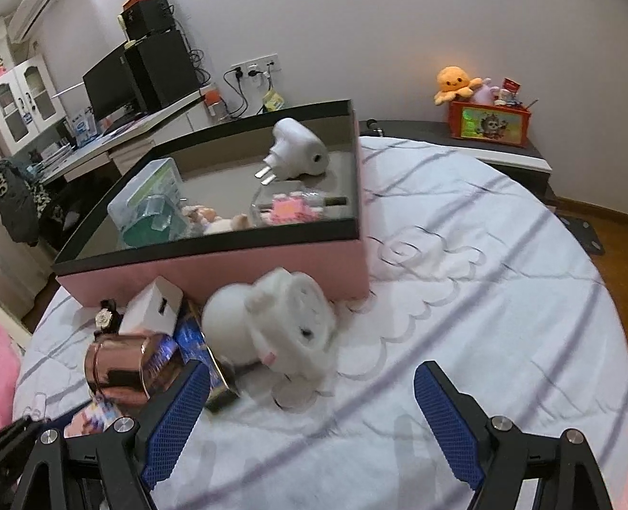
### Depth reading at the surface at 330,335? No need to be exact.
16 centimetres

### Is the surface at 152,187 nearer than 57 centimetres to the camera or not?
yes

### Less than 8 centimetres between the lens and the surface at 304,391?
no

### Estimate depth: the surface at 119,338. No need to be exact.
14 centimetres

### What's the camera's distance to the surface at 485,230? No need to be exact.
19 centimetres

### Would the surface at 548,284 be more than 7 centimetres from the camera in this shot?
yes

